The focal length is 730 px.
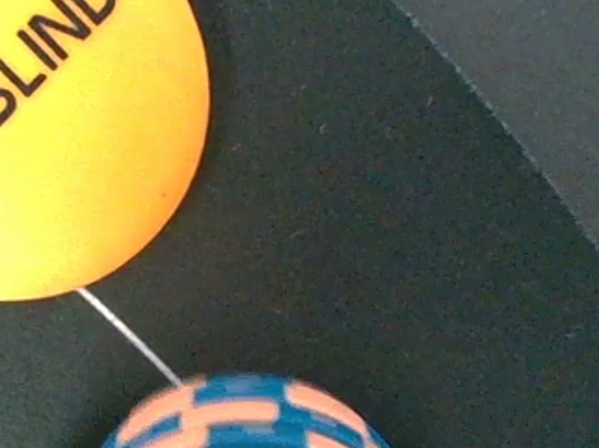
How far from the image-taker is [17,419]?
89 millimetres

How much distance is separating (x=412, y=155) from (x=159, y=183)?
31 mm

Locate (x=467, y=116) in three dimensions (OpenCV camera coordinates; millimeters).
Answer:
(20, -13, 90)

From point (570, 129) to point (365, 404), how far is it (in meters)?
0.043

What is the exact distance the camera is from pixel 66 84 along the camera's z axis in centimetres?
8.0

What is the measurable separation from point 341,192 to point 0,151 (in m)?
0.040

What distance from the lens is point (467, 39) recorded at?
0.090 metres

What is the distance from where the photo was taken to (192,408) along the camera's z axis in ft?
0.268

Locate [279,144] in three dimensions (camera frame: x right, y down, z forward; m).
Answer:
(-0.003, -0.009, 0.088)

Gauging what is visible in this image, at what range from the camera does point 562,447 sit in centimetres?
9.7

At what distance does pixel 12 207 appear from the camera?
82 millimetres

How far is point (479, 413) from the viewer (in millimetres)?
96

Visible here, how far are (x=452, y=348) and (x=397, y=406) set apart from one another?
1.0 centimetres

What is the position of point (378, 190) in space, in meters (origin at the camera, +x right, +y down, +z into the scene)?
(0.009, -0.004, 0.090)

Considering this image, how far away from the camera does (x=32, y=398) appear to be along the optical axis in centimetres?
8.9

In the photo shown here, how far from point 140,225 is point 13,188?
1.5 cm

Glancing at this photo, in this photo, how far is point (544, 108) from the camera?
9.3 cm

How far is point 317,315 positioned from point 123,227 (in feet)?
0.086
